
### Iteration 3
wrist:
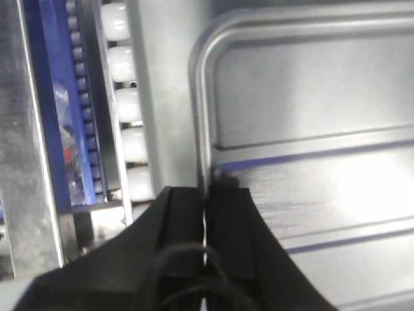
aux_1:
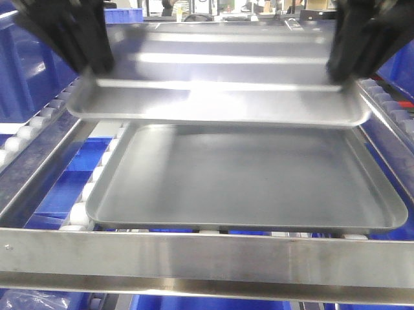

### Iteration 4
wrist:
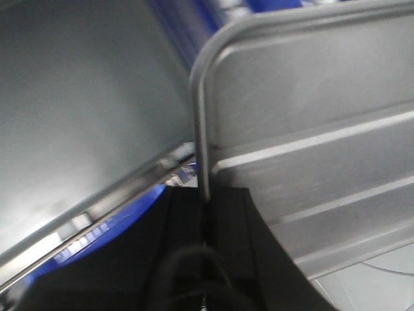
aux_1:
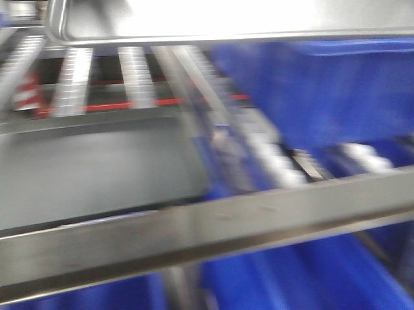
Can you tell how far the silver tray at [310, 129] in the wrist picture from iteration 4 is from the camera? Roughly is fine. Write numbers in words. One hundred twenty-five millimetres
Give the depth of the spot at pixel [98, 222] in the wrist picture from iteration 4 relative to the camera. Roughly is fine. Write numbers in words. Two hundred seventy-eight millimetres
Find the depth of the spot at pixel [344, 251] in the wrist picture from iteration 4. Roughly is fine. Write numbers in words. One hundred seventy-six millimetres
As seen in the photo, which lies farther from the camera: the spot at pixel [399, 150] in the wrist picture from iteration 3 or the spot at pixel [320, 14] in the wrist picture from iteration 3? The spot at pixel [399, 150] in the wrist picture from iteration 3
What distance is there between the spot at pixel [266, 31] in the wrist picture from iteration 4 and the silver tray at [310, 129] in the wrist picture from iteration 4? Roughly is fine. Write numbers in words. Forty-five millimetres
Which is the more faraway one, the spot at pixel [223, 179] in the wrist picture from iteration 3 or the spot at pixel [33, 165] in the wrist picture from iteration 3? The spot at pixel [33, 165] in the wrist picture from iteration 3
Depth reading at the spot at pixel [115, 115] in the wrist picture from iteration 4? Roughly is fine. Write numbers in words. Three hundred twenty-three millimetres
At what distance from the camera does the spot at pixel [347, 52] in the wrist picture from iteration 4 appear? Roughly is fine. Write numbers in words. One hundred fifteen millimetres
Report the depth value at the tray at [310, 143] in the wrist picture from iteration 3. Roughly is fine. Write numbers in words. One hundred thirty-eight millimetres
